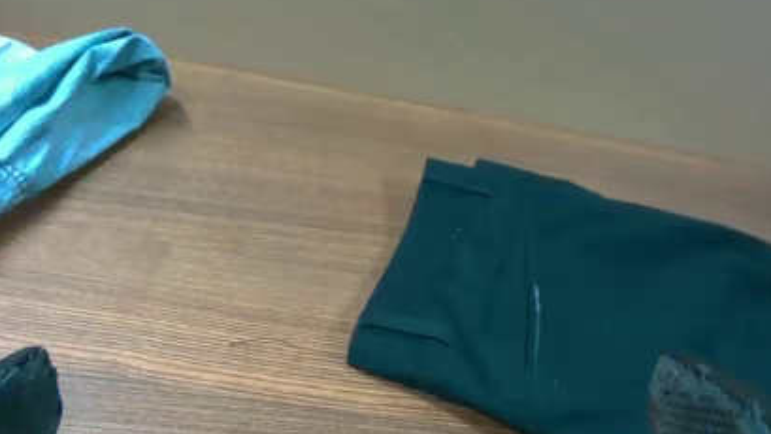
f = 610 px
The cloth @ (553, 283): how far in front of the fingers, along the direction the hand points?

25.9 centimeters

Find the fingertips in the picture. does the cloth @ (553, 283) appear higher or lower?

higher

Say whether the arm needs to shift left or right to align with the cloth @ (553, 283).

right

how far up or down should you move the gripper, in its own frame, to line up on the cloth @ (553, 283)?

down: 17.9 centimeters

